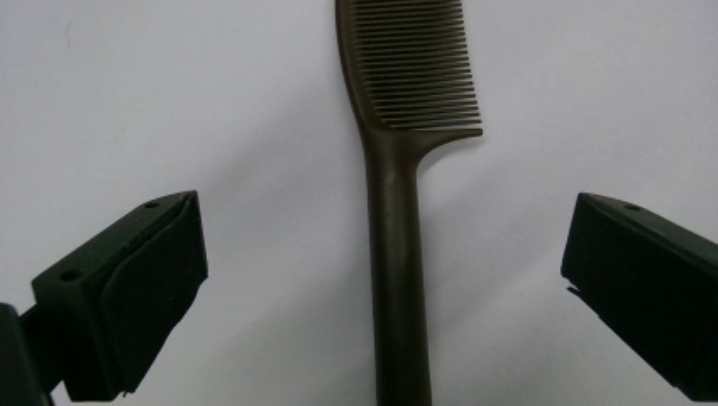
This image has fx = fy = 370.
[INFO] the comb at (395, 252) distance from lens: 0.131m
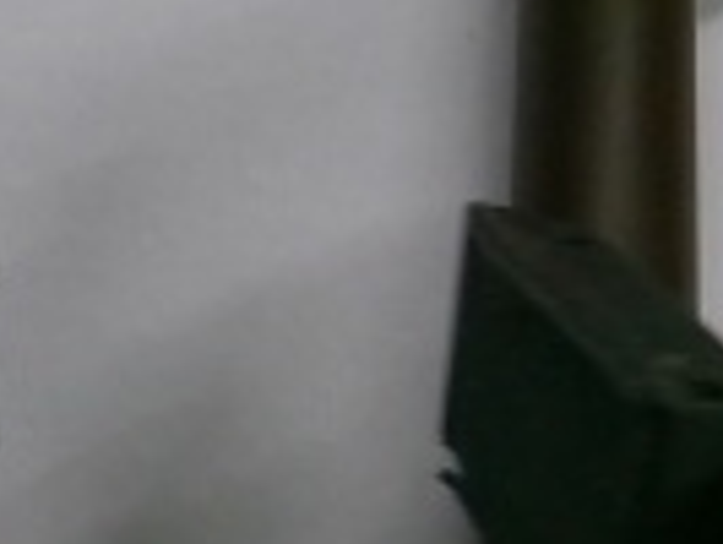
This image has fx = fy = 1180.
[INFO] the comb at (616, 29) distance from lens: 0.138m
